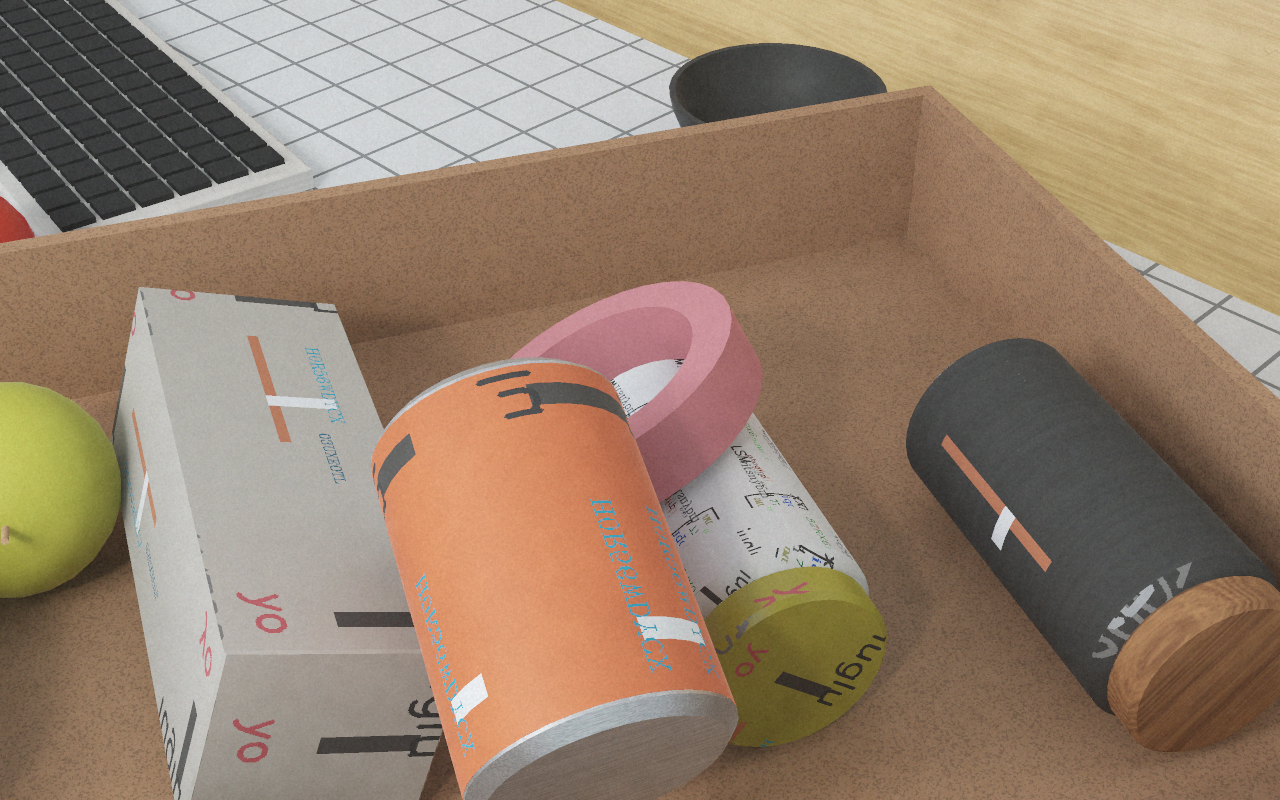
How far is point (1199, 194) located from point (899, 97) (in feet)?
0.869

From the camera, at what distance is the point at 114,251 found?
2.147 feet

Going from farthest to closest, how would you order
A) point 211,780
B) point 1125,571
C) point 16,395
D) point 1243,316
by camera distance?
point 1243,316, point 16,395, point 1125,571, point 211,780

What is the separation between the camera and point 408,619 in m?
0.485

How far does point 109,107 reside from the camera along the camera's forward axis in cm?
86.0

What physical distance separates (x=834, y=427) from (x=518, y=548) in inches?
10.60

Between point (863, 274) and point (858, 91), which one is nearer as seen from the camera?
point (863, 274)

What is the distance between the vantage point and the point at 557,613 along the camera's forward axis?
0.417 meters

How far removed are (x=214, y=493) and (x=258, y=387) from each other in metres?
0.064

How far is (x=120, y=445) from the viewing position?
23.84 inches

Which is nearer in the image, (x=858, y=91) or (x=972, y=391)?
(x=972, y=391)

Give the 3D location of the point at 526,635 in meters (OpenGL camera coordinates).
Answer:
(-0.028, -0.058, -0.416)

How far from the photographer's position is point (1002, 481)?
562 millimetres

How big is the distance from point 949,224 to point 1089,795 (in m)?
0.301

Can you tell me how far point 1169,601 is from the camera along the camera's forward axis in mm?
505

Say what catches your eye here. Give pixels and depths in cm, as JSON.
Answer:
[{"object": "can", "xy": [548, 589], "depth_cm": 42.0}, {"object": "jar", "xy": [1101, 545], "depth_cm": 52.5}]

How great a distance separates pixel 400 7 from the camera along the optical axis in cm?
100.0

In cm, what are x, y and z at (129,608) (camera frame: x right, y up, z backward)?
(-17.8, -7.3, -58.8)
